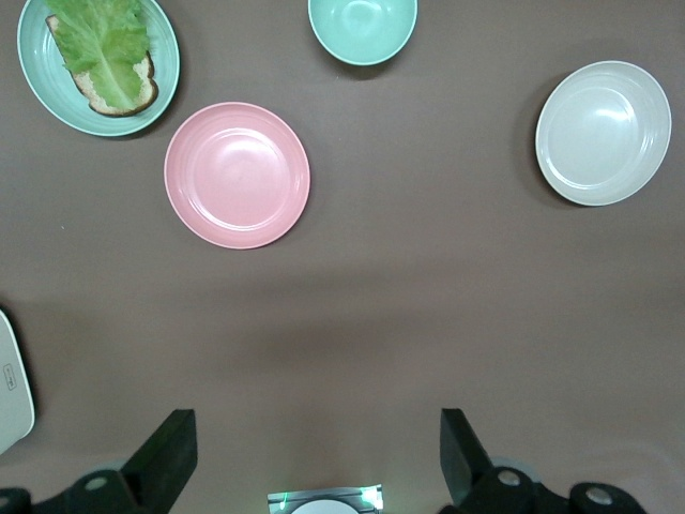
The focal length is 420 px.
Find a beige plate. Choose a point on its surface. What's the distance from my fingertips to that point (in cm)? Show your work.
Where the fingertips would meet: pixel (319, 418), depth ≈ 16.4 cm
Beige plate: pixel (603, 132), depth ≈ 59.0 cm
Ahead = object depth − fingertip depth = 59.0 − 16.4 = 42.6 cm
Right of the fingertips ≈ 38.0 cm
Down from the fingertips ≈ -24.8 cm
Straight-line distance = √(ahead² + right² + down²) = √(42.6² + 38.0² + (-24.8)²) = 62.2 cm
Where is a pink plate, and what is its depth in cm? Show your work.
Position in the image: (237, 175)
Edge pixels: (183, 122), (290, 229)
Apparent span = √((290 − 183)² + (229 − 122)²) = 151 px
Actual span ≈ 20.1 cm
Depth = focal length × actual span / apparent span = 420 × 20.1 / 151 = 55.9 cm
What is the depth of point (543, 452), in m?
0.703
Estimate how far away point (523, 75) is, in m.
0.579
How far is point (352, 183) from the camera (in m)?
0.601
